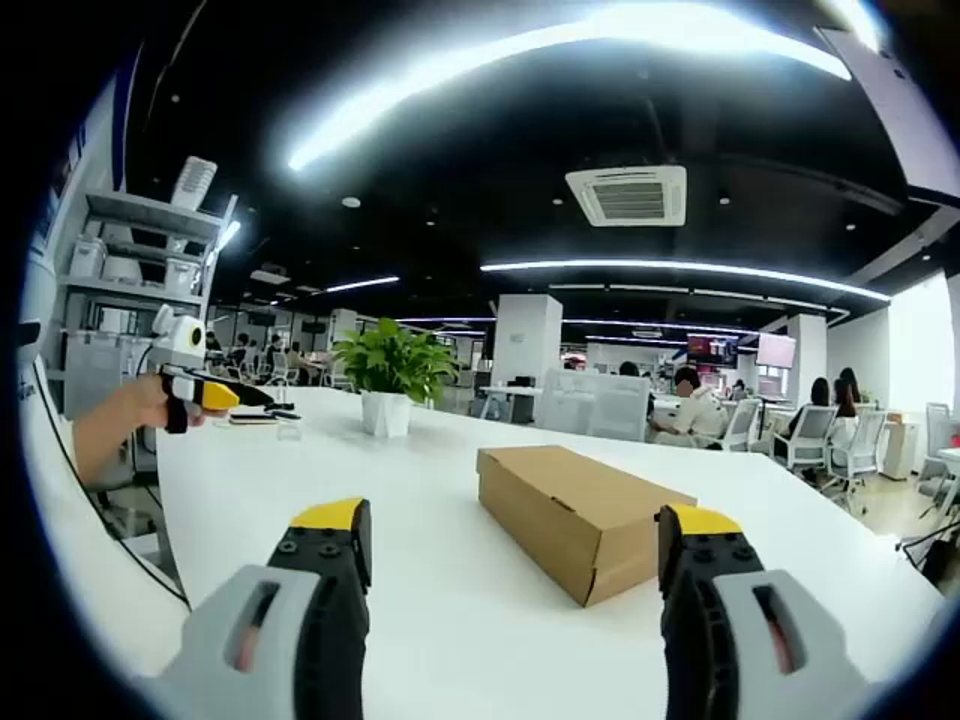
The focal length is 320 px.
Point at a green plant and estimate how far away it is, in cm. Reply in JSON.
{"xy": [387, 359], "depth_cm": 79.7}
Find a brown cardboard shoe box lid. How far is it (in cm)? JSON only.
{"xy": [575, 510], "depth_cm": 27.0}
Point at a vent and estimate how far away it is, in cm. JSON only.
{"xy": [615, 195], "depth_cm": 222.8}
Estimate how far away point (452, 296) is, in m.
5.495
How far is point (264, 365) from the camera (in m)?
4.413
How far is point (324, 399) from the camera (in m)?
1.299
